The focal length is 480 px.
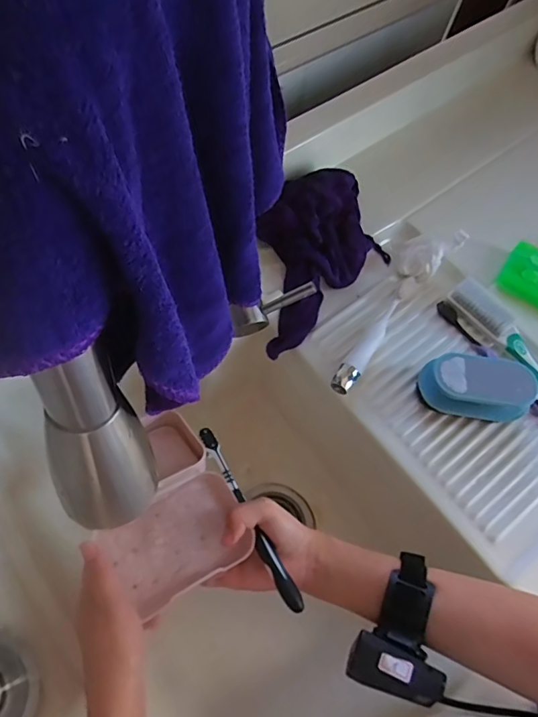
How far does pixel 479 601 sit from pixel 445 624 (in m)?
0.032

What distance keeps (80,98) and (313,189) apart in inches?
18.13

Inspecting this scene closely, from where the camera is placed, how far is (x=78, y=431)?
194 mm

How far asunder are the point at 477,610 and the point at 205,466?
0.251 meters

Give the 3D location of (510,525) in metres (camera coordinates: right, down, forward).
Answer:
(0.238, 0.164, 0.473)

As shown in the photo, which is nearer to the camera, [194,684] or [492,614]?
[492,614]

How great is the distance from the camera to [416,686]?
36.7cm

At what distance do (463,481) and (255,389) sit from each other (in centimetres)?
30.2

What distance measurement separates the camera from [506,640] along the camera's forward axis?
1.134 ft

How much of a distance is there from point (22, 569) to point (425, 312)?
491 millimetres

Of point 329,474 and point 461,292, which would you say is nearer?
point 461,292

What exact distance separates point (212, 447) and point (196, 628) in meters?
0.244

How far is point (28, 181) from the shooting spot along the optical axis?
0.368 feet

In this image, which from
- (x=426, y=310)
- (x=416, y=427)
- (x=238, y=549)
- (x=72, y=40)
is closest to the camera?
(x=72, y=40)

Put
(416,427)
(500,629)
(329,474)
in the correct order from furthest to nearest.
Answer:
(329,474), (416,427), (500,629)

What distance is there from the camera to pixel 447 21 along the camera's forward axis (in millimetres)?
735

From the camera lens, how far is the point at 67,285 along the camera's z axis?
13.0 centimetres

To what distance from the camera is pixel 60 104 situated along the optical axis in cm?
10.9

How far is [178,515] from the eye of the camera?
16.51 inches

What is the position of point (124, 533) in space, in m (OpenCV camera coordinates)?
(-0.123, 0.148, 0.407)

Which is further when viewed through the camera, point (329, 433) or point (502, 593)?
point (329, 433)

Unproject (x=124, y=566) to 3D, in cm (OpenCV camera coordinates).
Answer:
(-12.0, 17.3, 39.8)

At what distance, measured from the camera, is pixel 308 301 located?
1.808 feet
